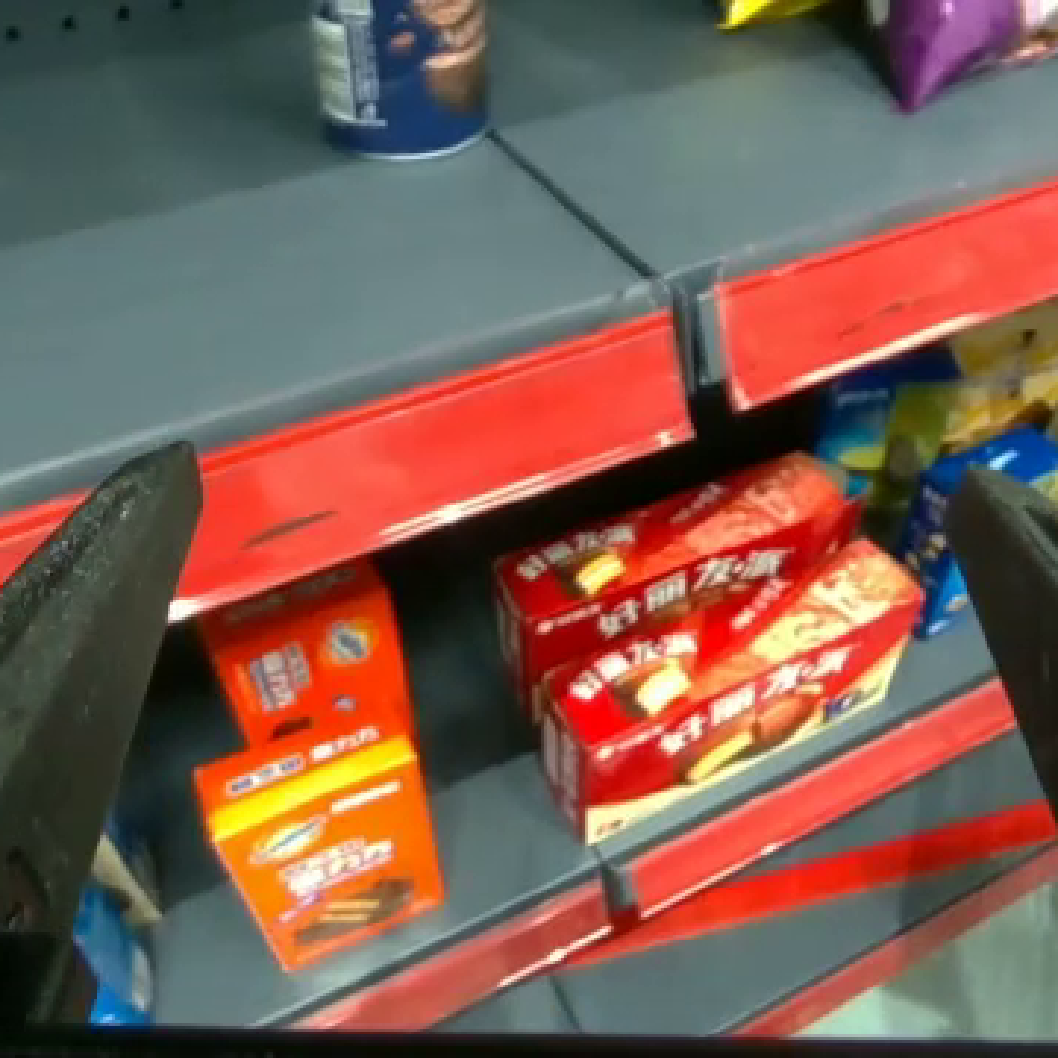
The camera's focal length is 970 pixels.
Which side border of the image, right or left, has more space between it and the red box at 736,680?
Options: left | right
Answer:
left
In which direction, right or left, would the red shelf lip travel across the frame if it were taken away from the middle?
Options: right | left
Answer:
right
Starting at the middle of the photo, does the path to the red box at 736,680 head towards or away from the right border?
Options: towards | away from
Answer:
towards
